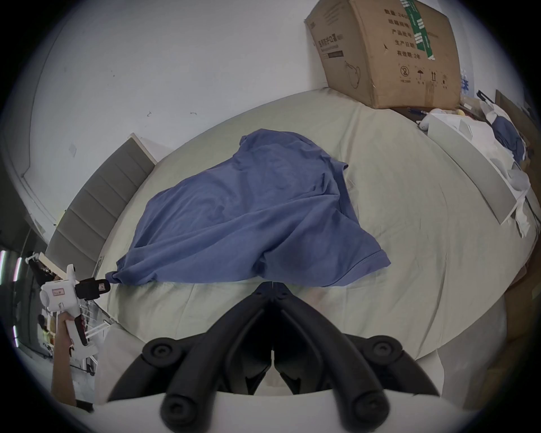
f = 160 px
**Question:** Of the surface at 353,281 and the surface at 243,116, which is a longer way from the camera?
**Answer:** the surface at 243,116

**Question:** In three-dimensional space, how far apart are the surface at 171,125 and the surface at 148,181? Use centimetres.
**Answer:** 50.0 cm

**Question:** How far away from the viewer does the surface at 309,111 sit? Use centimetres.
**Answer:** 50.8 cm

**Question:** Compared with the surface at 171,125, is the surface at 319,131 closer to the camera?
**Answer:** yep

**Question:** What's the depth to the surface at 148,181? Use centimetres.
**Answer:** 82.4 cm

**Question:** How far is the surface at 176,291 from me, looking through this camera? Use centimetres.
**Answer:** 22.7 cm

